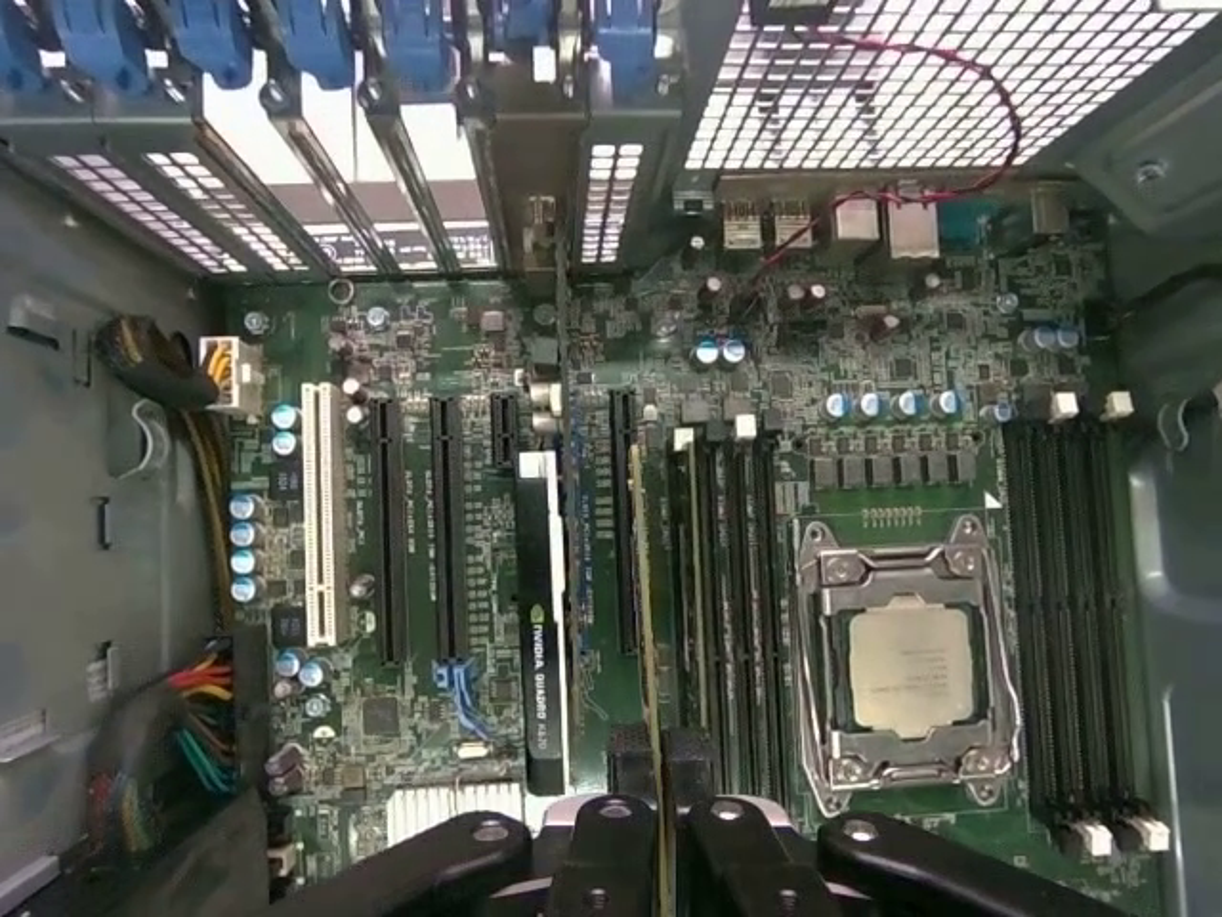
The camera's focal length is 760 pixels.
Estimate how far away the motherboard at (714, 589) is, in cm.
26.8
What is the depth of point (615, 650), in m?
0.263
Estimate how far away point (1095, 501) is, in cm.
27.3
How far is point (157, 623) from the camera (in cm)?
22.1
